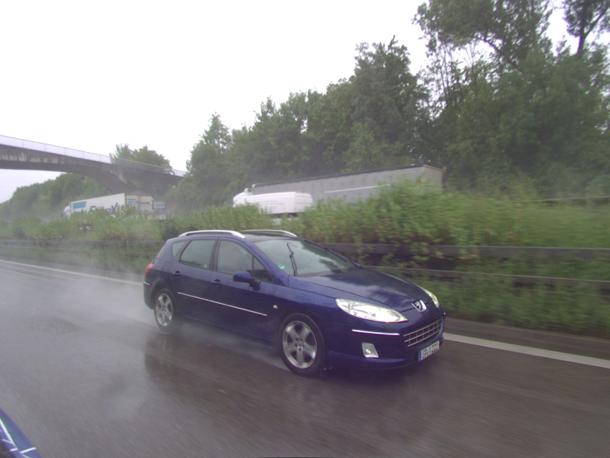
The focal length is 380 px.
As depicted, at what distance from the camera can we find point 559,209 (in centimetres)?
601

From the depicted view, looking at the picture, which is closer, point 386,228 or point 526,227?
point 526,227

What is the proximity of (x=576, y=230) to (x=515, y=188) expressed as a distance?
4.98 feet

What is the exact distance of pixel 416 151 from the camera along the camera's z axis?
40.7 meters

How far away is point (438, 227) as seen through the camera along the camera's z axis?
22.0 feet

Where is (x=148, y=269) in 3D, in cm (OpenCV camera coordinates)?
(-229, 57, 550)

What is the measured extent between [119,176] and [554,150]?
173 ft

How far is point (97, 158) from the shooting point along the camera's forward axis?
2027 inches

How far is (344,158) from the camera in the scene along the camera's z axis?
38933mm

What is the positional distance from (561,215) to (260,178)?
42854 millimetres

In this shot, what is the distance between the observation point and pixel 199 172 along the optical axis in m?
52.5

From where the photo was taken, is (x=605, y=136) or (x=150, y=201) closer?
(x=605, y=136)

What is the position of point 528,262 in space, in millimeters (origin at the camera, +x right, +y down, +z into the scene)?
(3397, 498, 5856)

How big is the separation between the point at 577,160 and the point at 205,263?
1136 inches

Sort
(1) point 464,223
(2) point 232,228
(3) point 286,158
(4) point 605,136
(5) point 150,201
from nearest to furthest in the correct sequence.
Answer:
(1) point 464,223
(2) point 232,228
(4) point 605,136
(5) point 150,201
(3) point 286,158

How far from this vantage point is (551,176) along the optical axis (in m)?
26.6

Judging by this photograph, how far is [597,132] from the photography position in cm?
2648

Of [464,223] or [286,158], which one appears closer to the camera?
[464,223]

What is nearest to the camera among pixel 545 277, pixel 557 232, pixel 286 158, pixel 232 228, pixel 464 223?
pixel 545 277

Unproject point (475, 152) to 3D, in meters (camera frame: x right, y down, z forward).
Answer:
(13.37, -5.86, 30.11)

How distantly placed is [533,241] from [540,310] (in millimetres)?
1255

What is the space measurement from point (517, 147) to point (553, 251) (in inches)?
1067

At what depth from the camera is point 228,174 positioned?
53330 mm
